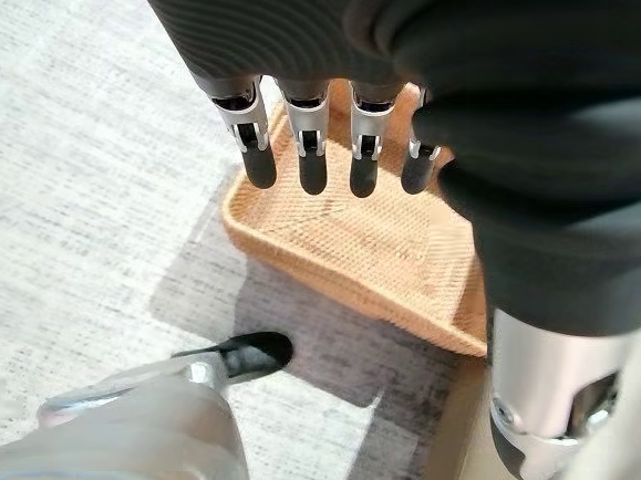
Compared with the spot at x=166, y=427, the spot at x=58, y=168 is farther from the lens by 39.7 cm.
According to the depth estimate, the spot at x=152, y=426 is 17.2 cm from the camera.
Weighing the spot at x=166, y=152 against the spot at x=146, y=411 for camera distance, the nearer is the spot at x=146, y=411.
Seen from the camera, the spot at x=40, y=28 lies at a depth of 62.4 cm.
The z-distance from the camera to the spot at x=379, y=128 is 14.7 cm.
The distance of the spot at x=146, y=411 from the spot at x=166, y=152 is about 50.8 cm.
